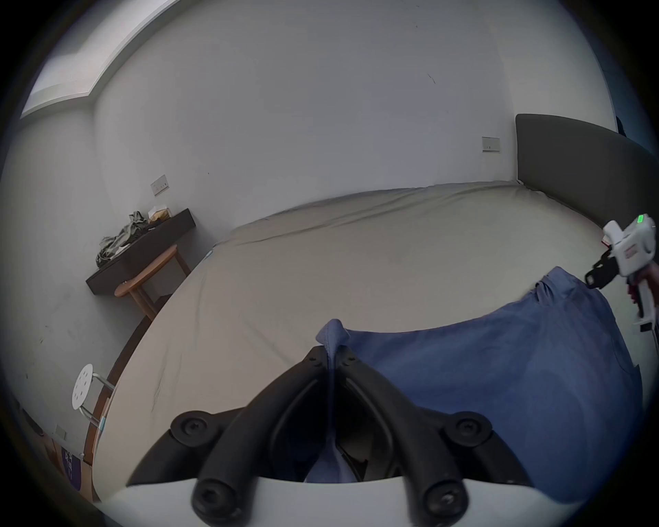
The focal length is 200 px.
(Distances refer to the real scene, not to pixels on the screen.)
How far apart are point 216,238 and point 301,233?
78.7cm

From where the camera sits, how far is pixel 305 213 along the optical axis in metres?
0.964

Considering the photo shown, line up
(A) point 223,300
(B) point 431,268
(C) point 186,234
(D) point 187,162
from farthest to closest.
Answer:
(C) point 186,234
(D) point 187,162
(A) point 223,300
(B) point 431,268

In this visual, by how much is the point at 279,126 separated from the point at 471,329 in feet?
3.675

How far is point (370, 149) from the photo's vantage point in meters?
0.901

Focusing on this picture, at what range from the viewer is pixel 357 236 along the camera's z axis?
636 millimetres

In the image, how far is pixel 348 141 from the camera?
88.0 centimetres

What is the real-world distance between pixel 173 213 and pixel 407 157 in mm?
1558

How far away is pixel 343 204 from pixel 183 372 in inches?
36.00

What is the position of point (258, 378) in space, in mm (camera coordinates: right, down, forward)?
(-122, 196, 282)

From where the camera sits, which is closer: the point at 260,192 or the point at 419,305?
the point at 419,305

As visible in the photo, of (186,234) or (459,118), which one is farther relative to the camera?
(186,234)

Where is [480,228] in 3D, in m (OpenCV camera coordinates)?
(0.489, -0.118, 0.508)

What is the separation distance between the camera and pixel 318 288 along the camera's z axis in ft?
1.499

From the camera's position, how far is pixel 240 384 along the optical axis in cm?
27.5

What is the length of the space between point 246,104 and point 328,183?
2.150 feet

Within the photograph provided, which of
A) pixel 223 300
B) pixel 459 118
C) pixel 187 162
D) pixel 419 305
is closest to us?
pixel 419 305

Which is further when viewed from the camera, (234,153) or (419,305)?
(234,153)

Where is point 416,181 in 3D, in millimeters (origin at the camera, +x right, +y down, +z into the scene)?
(496, -477, 985)

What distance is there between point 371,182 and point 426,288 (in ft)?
2.642

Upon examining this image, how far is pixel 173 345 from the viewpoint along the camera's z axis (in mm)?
374

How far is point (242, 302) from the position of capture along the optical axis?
1.551 feet

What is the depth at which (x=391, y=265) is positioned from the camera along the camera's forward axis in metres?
0.464
